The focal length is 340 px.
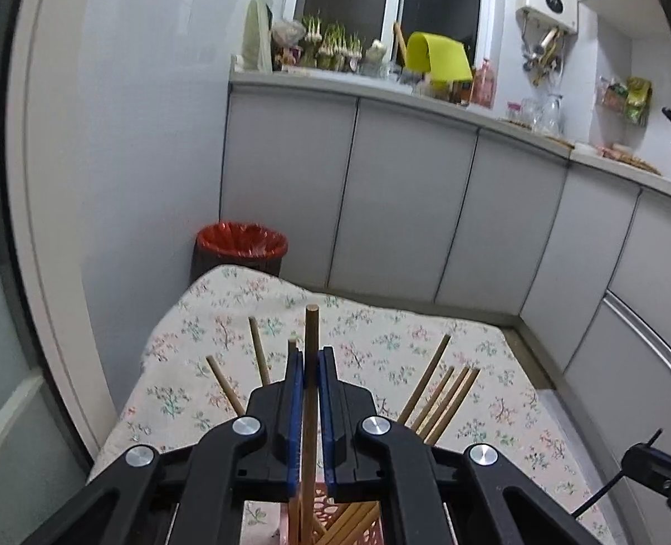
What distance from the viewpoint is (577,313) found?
91.4 centimetres

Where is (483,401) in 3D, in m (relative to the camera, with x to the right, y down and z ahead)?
(0.230, 0.196, 0.465)

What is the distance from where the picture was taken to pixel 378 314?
24.98 inches

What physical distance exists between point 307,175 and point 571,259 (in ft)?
3.076

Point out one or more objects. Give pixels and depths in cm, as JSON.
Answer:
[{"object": "pink lattice holder", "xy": [362, 542], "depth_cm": 21.1}, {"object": "wooden chopstick", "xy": [310, 352], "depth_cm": 12.0}]

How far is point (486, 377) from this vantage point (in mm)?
516

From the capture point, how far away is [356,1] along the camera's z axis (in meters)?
1.314

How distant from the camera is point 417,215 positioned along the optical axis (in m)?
1.096

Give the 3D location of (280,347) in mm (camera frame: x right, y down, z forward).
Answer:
(-81, 113, 504)

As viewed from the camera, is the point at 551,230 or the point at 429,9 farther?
the point at 429,9

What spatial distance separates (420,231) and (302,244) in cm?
39.7

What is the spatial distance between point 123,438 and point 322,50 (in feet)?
5.277

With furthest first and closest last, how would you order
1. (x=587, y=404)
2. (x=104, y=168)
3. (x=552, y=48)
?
(x=552, y=48) > (x=587, y=404) > (x=104, y=168)

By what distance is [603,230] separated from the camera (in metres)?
0.822

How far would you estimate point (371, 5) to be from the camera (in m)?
1.322

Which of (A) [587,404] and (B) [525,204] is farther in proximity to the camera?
(B) [525,204]

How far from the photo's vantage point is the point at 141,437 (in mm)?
300

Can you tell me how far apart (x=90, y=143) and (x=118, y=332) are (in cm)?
34.8
